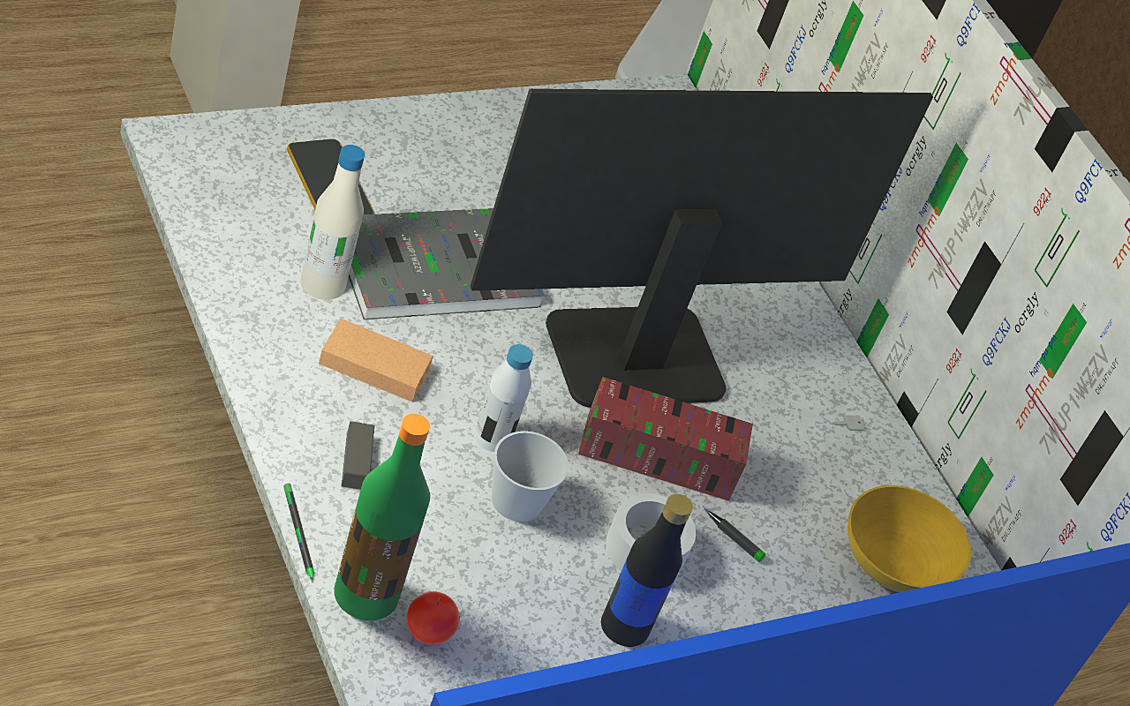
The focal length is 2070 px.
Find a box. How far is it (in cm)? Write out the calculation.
Position in the image: (666, 439)
Edge pixels: (588, 414), (745, 463)
Apparent size = √((745 − 588)² + (463 − 414)²) = 164 px
True size ≈ 20.5 cm
Depth = focal length × true size / apparent size = 2070 × 20.5 / 164 = 258.8 cm
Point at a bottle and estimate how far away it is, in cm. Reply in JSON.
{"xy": [505, 398], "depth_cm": 251.0}
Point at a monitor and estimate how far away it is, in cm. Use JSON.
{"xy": [683, 213], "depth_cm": 254.5}
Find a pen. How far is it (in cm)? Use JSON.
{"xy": [298, 529], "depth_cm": 241.1}
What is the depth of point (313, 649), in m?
3.135
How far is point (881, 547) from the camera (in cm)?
262.4
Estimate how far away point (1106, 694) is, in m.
3.458
